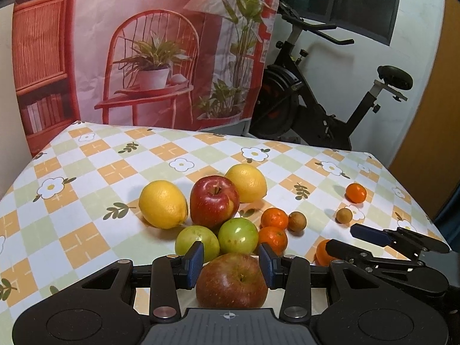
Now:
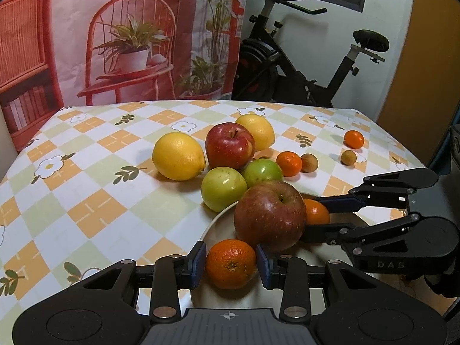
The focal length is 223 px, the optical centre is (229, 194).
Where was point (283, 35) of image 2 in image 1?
[308, 63]
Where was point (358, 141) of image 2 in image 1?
[360, 196]
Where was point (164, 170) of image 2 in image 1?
[147, 217]
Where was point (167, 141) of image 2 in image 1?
[152, 190]
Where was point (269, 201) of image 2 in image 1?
[226, 280]
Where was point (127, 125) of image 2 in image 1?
[128, 155]
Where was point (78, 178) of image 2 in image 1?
[74, 206]
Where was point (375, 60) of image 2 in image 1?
[397, 98]
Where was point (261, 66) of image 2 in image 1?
[284, 93]
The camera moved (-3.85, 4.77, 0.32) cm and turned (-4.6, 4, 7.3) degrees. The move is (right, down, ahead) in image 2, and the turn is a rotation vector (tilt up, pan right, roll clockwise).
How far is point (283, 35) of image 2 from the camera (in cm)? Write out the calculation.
Match in image 1: (308, 63)
Lens distortion: too large to triangulate
Depth by eye: about 124.8 cm
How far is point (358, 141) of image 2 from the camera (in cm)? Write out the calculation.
Match in image 1: (360, 196)
Lens distortion: too large to triangulate
Depth by eye: about 37.3 cm
